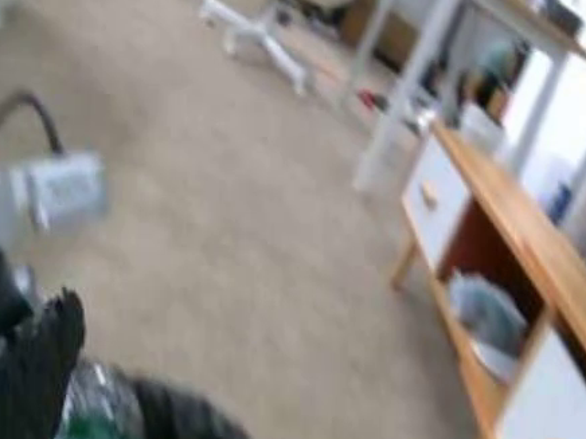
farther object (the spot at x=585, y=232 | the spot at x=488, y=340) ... spot at x=585, y=232
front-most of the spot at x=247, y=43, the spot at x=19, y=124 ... spot at x=19, y=124
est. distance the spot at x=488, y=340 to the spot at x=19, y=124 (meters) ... 1.11
